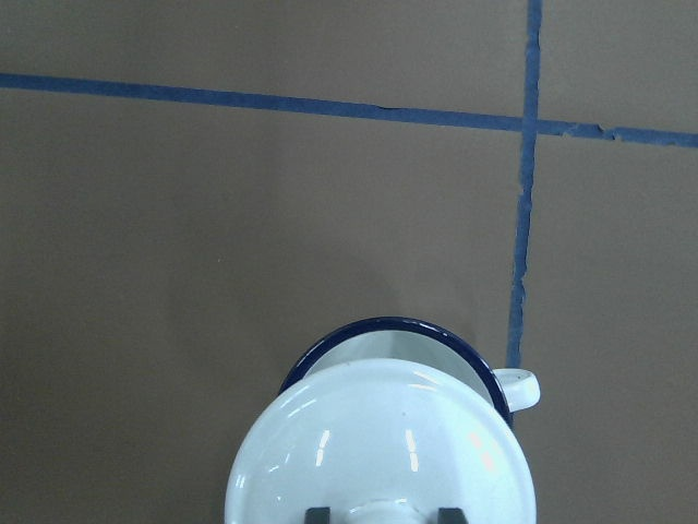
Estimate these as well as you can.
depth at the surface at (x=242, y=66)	341 mm.
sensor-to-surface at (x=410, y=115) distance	341 mm.
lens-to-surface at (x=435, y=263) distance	337 mm.
